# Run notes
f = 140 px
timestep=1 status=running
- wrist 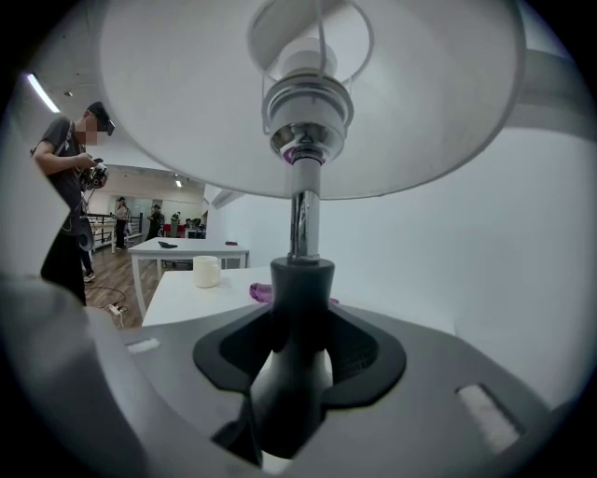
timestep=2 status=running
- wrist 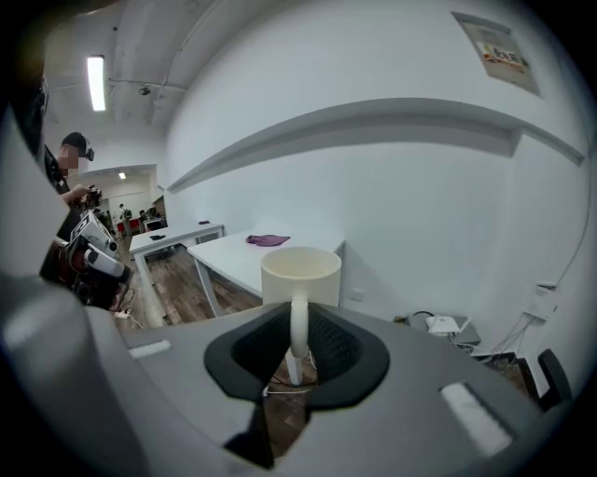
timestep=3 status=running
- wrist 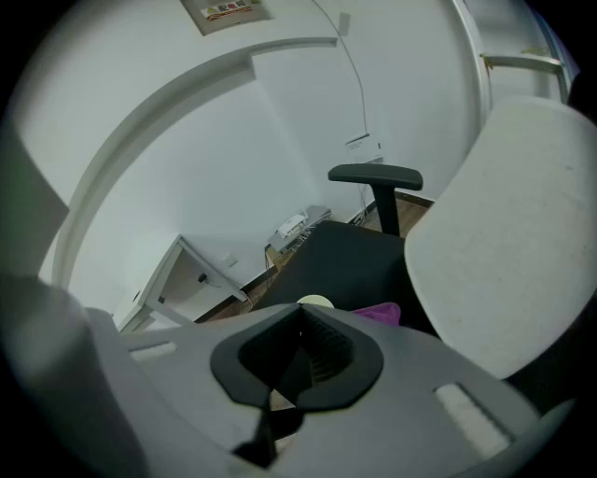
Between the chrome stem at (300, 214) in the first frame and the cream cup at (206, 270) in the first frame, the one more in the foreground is the chrome stem.
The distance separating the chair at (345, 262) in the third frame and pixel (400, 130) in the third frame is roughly 995 mm.
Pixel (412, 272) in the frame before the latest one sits 635 mm from the camera.
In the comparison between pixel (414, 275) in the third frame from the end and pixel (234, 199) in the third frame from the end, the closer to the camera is pixel (414, 275) in the third frame from the end.
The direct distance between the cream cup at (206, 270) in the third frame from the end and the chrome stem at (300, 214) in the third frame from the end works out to 434 mm.
